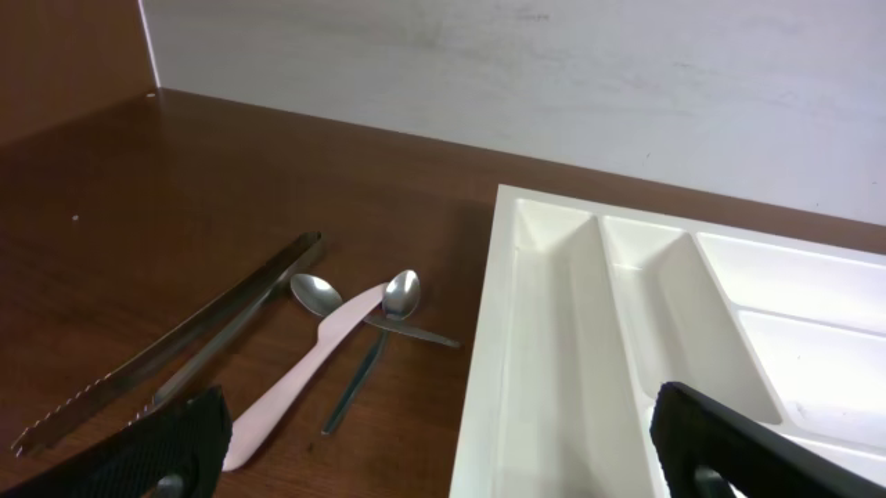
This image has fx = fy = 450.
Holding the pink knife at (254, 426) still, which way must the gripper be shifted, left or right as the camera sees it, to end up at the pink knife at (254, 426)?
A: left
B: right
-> A
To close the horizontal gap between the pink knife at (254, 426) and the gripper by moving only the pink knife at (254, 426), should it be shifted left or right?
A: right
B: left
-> A
